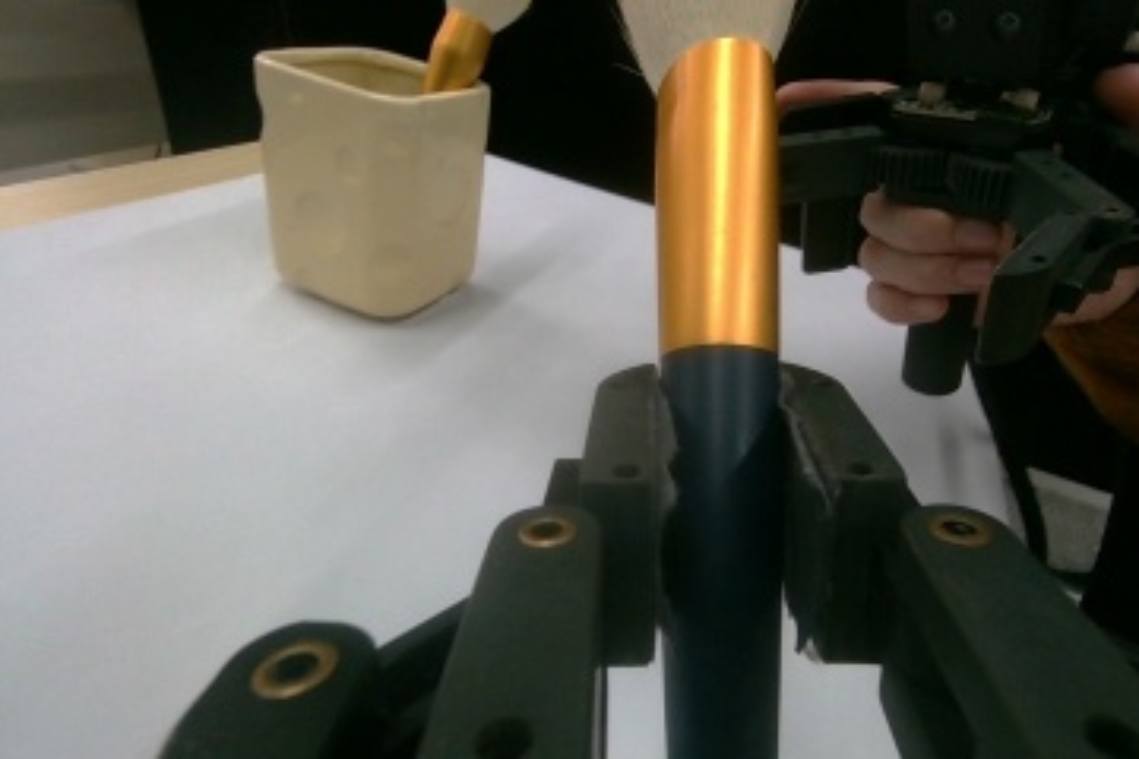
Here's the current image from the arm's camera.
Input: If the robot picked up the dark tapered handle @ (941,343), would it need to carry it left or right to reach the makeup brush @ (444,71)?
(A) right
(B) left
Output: (B) left
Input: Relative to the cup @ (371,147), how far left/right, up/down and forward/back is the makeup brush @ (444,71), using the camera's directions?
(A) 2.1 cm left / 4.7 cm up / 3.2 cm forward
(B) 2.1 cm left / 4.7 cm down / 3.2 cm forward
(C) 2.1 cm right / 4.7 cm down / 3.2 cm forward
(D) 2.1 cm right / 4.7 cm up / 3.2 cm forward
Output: (D) 2.1 cm right / 4.7 cm up / 3.2 cm forward
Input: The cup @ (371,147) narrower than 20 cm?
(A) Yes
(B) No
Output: (A) Yes
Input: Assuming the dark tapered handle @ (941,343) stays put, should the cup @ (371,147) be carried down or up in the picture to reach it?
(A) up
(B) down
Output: (B) down
